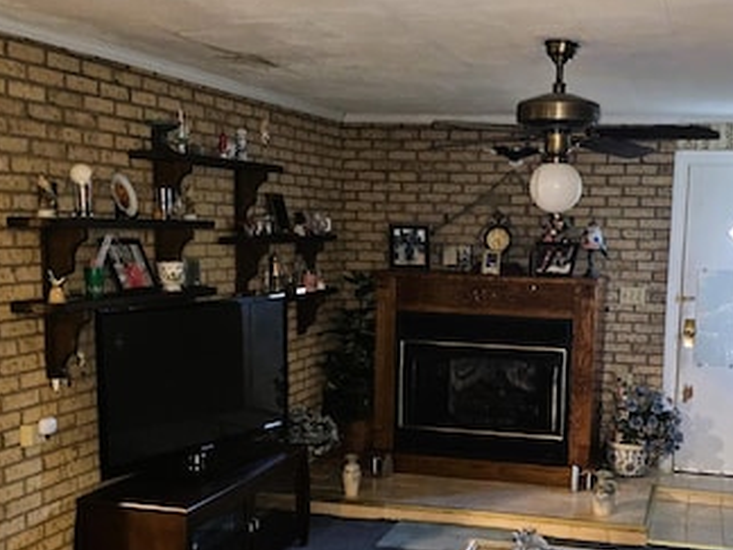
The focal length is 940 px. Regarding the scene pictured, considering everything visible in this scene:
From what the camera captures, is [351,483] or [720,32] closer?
[720,32]

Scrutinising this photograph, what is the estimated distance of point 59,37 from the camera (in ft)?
12.8

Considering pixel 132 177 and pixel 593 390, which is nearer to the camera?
pixel 132 177

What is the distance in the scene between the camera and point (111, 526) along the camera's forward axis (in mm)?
3940

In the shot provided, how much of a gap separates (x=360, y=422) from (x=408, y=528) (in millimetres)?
1134

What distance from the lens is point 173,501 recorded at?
3924 mm

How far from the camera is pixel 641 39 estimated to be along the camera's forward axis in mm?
3465

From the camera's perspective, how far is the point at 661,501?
215 inches

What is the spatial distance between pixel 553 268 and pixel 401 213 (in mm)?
1174

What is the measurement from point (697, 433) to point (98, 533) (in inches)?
147

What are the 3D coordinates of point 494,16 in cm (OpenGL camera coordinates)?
(44, 87, -322)

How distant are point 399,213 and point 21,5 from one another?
11.1 ft

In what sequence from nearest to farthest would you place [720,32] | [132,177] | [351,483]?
[720,32] → [132,177] → [351,483]

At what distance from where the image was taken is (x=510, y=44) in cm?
368

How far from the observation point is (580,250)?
598 cm

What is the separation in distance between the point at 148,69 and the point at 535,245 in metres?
2.69

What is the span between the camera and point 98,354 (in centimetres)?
395

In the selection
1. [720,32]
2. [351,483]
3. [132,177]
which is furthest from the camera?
[351,483]

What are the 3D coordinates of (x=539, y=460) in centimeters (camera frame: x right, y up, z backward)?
(108, -116, -571)

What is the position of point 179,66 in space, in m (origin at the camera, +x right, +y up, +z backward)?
(-0.85, 0.96, -4.61)

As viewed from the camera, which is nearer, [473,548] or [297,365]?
[473,548]

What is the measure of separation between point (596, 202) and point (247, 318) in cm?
247

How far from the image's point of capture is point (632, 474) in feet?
18.5
